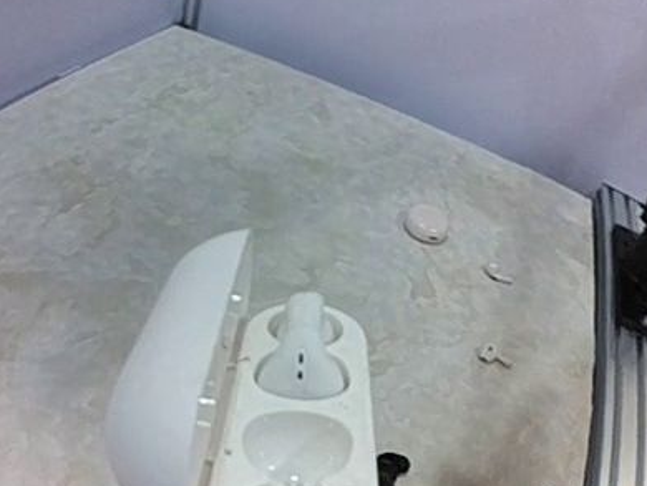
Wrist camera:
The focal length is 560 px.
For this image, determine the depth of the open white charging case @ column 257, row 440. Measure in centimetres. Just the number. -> 7.9
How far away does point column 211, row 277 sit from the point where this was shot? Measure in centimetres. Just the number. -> 9.0
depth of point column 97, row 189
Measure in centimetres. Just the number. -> 51.8
